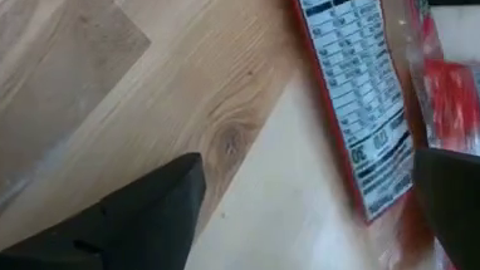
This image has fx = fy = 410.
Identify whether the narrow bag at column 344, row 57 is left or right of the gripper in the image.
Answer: right
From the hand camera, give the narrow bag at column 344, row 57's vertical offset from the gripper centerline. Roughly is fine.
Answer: up by 20 millimetres
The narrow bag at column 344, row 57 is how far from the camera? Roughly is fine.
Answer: 143 millimetres
